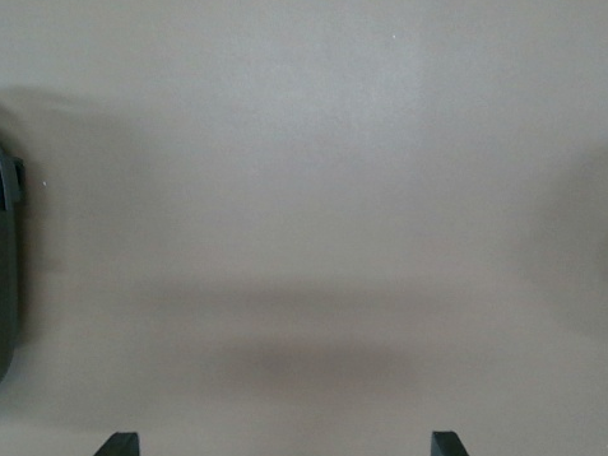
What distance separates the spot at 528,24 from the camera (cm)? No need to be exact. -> 55 cm
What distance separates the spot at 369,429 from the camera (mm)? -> 602 mm
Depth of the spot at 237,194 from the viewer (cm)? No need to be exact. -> 58 cm
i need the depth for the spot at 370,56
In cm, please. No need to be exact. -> 56 cm
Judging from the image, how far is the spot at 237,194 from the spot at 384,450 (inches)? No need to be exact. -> 14 in
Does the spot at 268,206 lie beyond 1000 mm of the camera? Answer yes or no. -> no
